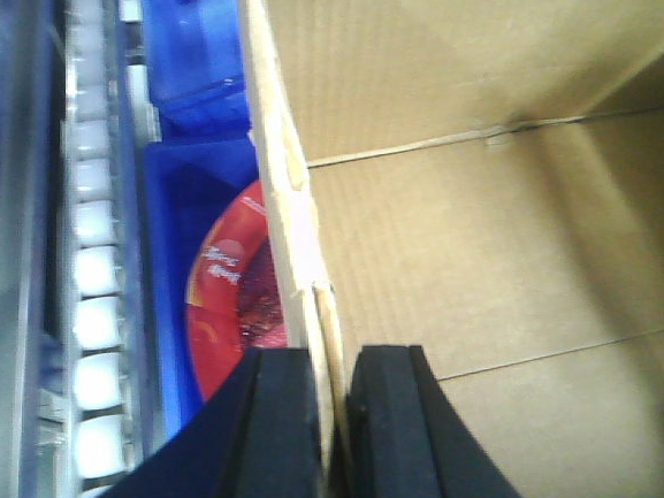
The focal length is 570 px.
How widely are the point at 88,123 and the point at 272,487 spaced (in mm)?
432

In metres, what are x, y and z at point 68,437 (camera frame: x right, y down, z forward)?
(-0.153, 0.109, 0.335)

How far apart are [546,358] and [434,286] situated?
7.2 centimetres

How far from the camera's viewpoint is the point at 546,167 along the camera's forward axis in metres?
0.373

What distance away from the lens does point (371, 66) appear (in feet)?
0.929

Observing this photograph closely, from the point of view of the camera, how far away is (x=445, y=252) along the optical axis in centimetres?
34.0

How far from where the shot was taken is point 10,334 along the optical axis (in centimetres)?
33.2

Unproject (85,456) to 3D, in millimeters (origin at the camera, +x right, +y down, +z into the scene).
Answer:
(-143, 120, 337)

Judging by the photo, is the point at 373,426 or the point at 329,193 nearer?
the point at 373,426

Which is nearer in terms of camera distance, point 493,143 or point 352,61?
point 352,61

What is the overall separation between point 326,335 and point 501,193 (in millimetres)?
274

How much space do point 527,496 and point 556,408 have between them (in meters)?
0.048

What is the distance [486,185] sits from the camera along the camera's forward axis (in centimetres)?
36.1

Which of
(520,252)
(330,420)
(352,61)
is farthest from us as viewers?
(520,252)

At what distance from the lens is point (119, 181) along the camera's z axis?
0.427 metres

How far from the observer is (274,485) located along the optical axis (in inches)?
2.95

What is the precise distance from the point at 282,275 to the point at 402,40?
185 mm

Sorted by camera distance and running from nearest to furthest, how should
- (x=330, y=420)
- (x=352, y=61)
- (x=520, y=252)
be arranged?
1. (x=330, y=420)
2. (x=352, y=61)
3. (x=520, y=252)

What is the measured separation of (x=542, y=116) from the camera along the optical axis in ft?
1.250

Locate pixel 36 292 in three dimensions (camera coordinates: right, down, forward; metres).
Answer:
(-0.175, 0.026, 0.339)

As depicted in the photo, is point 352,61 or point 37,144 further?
point 37,144

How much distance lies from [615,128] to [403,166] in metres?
0.155

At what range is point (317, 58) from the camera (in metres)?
0.268
